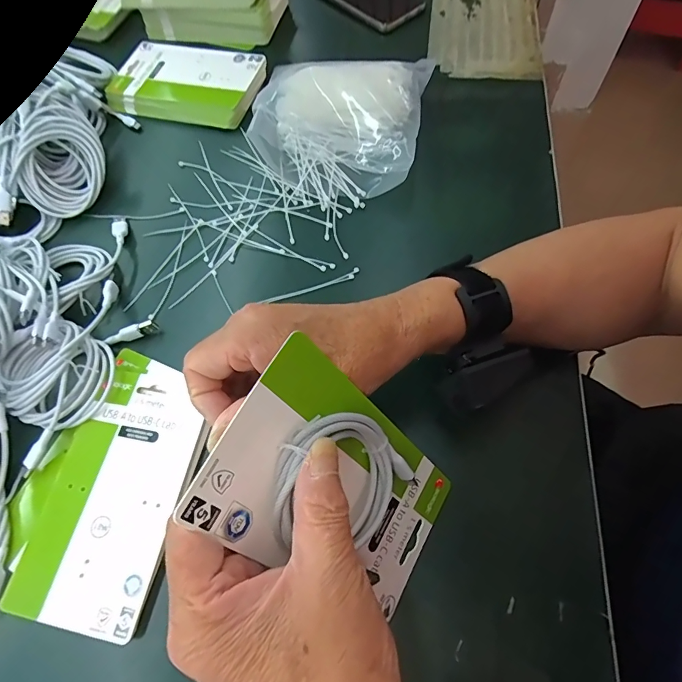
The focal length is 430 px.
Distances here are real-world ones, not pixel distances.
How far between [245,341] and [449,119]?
14.72 inches

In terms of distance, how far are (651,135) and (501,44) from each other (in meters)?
1.23

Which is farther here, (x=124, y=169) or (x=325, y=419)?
(x=124, y=169)

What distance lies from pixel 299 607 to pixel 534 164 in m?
0.43

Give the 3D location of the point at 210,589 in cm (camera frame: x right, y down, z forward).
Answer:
(-5.2, 9.9, 17.0)

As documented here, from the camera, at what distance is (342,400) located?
237 mm

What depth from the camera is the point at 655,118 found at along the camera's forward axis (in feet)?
4.28

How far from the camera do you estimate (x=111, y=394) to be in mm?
352

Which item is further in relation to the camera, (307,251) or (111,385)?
(307,251)

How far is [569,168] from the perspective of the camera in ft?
5.17

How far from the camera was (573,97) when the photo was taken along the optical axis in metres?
1.34

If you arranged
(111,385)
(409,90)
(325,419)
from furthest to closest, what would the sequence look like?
(409,90) > (111,385) > (325,419)

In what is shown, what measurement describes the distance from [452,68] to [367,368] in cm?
42.4

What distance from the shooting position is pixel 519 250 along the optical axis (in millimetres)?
302

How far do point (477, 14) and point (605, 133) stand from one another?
1.19m

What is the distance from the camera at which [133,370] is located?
36.5cm

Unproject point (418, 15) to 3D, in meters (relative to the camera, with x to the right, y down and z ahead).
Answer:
(0.097, -0.407, 0.534)

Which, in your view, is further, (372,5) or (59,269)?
(372,5)

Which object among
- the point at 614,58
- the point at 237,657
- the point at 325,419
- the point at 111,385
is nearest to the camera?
the point at 237,657

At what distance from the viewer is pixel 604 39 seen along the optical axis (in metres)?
1.13

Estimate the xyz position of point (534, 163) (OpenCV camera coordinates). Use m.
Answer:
(0.192, -0.176, 0.425)

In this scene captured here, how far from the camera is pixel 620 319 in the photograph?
304mm

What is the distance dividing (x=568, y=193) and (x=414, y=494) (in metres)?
1.73
